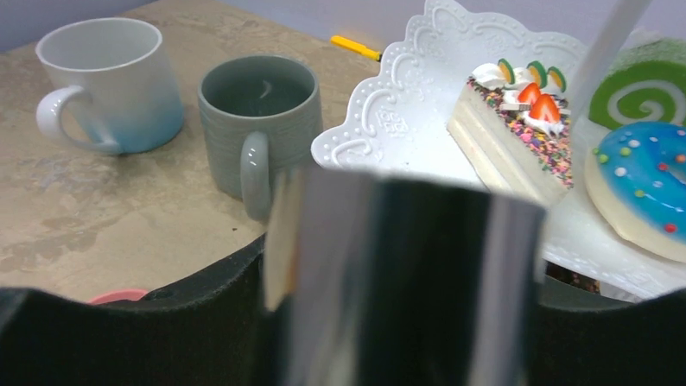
Query: If crop_x is updated from the blue donut's center x to the grey mug at (x=259, y=90)'s center x, does the crop move toward the left or right?
Result: left
Query: From the camera's view, does putting your hand on the left side of the white mug at (x=102, y=55) and pushing move the white mug at (x=102, y=55) toward the grey mug at (x=259, y=90)?
Result: yes
Query: If a robot cleared objects in order of distance from the camera, farthest first, would the white mug at (x=102, y=55) be cleared before the blue donut?
Result: yes
Query: If someone wrongly assumed the white mug at (x=102, y=55) and the blue donut were equally far from the camera, would they overestimate or underestimate how big the white mug at (x=102, y=55) is compared with the blue donut?
Result: underestimate
Query: Seen from the wrist camera, if the white mug at (x=102, y=55) were carried over to a box held by the gripper, which way would the white mug at (x=102, y=55) move, left or right?
Result: right
